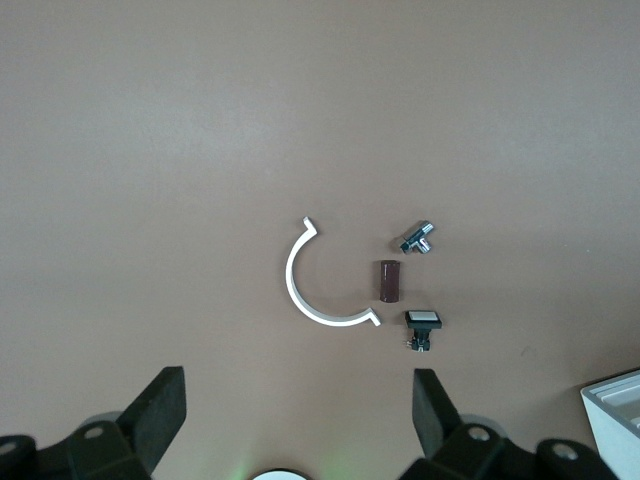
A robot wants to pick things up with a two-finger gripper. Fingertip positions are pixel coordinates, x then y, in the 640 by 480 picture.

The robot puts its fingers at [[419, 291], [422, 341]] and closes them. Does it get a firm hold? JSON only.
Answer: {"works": false, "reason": "slips"}

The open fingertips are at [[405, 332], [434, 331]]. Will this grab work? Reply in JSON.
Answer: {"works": true}

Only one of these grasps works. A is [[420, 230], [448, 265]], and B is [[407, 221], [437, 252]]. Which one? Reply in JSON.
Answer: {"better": "B", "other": "finger_hits_object"}

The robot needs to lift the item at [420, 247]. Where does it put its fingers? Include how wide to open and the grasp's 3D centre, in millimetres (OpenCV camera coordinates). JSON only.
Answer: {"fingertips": [[406, 226], [432, 253]], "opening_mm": 59, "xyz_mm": [148, -7, 594]}

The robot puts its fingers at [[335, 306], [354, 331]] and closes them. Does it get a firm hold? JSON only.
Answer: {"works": true}

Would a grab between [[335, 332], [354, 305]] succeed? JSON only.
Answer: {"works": false, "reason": "off_balance"}

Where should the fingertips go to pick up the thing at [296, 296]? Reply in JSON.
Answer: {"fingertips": [[291, 304], [308, 293]]}

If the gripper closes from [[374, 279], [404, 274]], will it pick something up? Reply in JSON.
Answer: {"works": true}

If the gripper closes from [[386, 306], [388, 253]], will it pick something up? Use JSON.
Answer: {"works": true}

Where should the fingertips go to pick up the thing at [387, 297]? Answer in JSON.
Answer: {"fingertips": [[373, 280], [403, 280]]}

